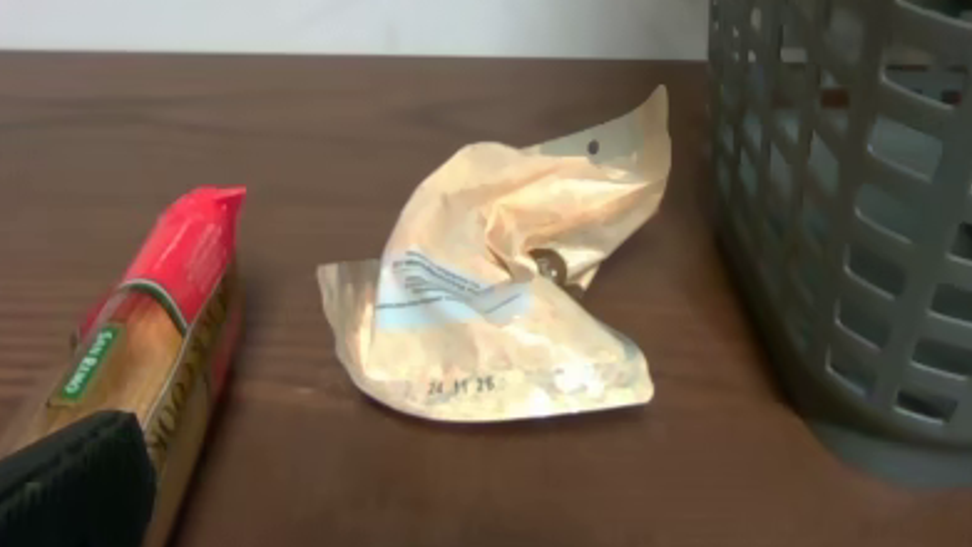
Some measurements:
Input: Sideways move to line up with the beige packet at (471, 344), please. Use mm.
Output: left by 21
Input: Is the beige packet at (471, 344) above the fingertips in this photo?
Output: yes
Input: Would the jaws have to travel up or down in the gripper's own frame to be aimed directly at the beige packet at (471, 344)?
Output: down
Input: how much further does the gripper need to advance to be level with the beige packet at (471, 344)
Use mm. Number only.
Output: 172
